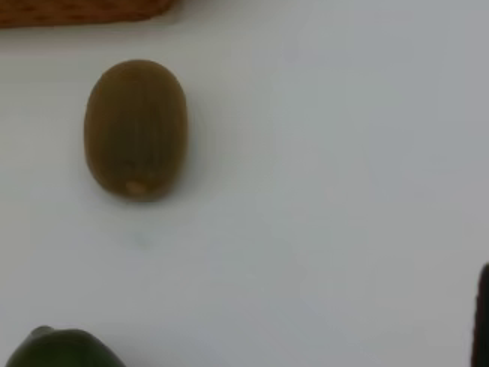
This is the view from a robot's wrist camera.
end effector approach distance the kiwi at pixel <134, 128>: 12 inches
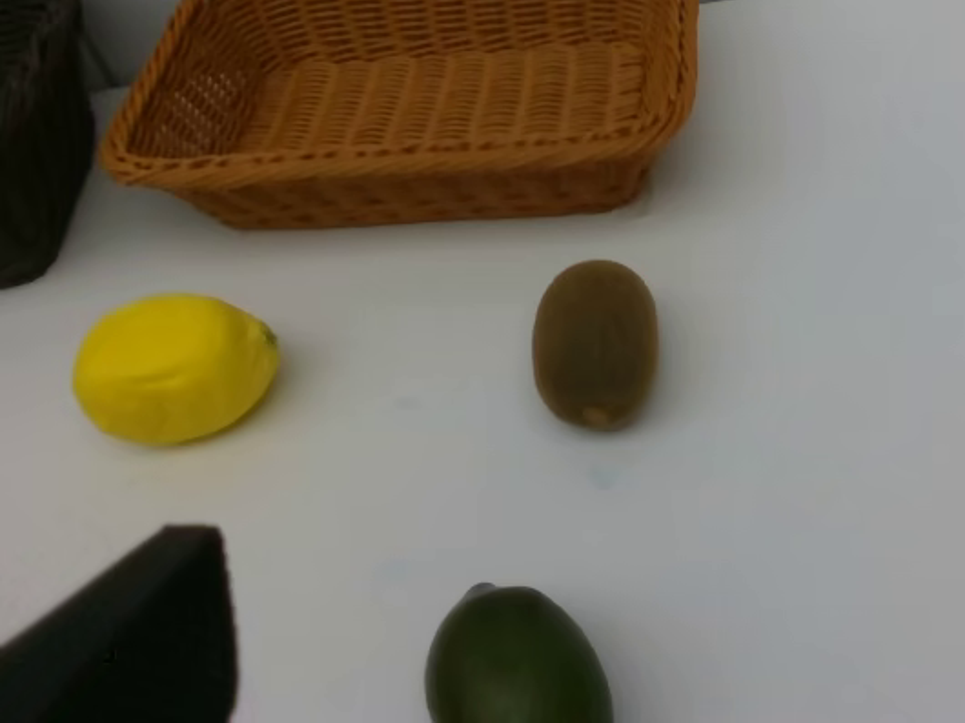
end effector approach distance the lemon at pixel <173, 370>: 12 inches
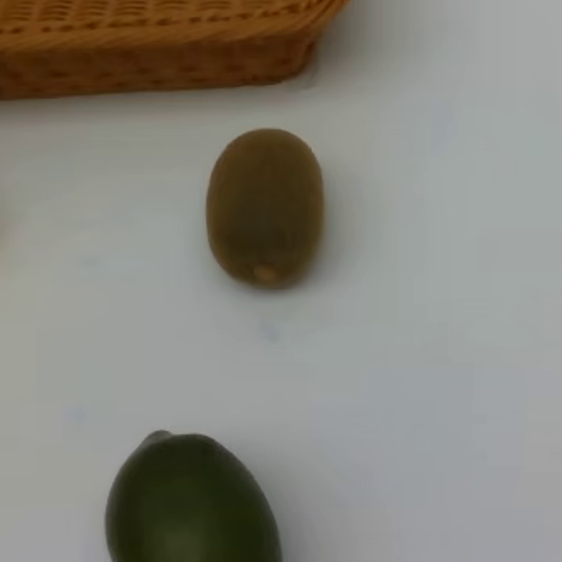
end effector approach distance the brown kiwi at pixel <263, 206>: 12 inches
